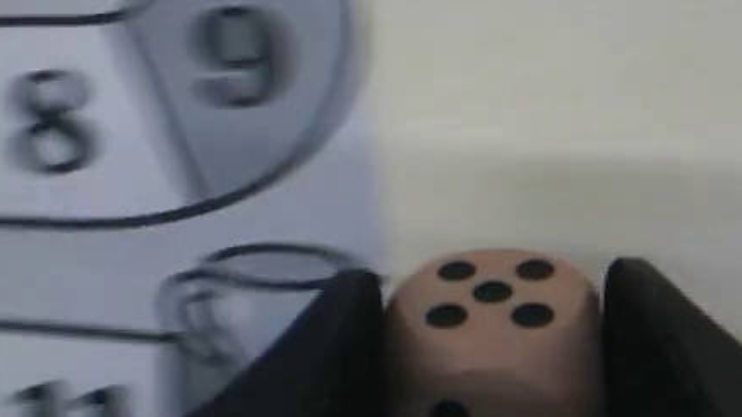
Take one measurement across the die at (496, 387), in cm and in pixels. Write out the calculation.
Physical size ≈ 2.8 cm
Opposite edges: (390, 390), (602, 386)
Size in the image = √((602 − 390)² + (390 − 386)²) = 212 px
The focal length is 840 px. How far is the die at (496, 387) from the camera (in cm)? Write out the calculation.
Distance from the camera = focal length × physical size ÷ size in the image = 840 × 2.8 ÷ 212 = 11.1 cm
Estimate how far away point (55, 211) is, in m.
0.186
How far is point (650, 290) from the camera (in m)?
0.105
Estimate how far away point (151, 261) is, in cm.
18.2
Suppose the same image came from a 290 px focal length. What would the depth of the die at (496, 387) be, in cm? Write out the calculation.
Distance from the camera = focal length × physical size ÷ size in the image = 290 × 2.8 ÷ 212 = 3.8 cm
